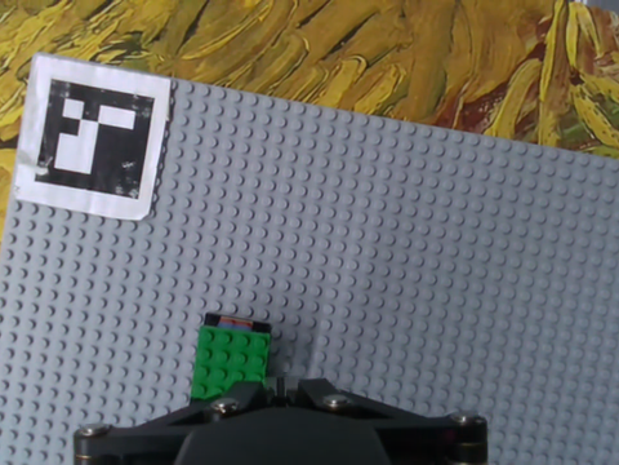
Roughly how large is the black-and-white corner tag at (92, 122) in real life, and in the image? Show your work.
Actual size: about 7.0 cm
Edges: (76, 209), (104, 66)
Size in the image = sqrt((104 - 76)^2 + (209 - 66)^2) = 146 px
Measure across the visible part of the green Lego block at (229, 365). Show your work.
Actual size: about 3.2 cm
Edges: (194, 361), (265, 371)
Size in the image = sqrt((265 - 194)^2 + (371 - 361)^2) = 72 px
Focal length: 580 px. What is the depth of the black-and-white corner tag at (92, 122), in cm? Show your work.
Depth = focal length * actual size / size in the image = 580 * 7.0 / 146 = 27.8 cm
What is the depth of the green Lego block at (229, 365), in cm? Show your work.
Depth = focal length * actual size / size in the image = 580 * 3.2 / 72 = 25.8 cm
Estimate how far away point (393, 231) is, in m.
0.290
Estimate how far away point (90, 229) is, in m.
0.285
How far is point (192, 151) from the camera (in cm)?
28.7
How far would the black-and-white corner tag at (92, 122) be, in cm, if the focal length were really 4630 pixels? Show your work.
Depth = focal length * actual size / size in the image = 4630 * 7.0 / 146 = 222.0 cm
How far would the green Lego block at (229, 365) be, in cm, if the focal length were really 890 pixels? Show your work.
Depth = focal length * actual size / size in the image = 890 * 3.2 / 72 = 39.6 cm
